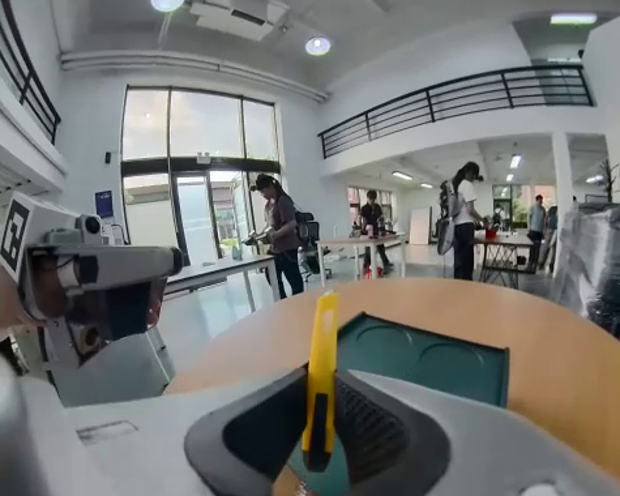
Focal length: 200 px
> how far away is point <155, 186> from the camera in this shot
3.23 m
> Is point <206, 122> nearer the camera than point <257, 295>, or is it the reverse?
Point <257, 295>
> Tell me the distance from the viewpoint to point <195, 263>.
3.69 m
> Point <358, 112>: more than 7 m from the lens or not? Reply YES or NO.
NO
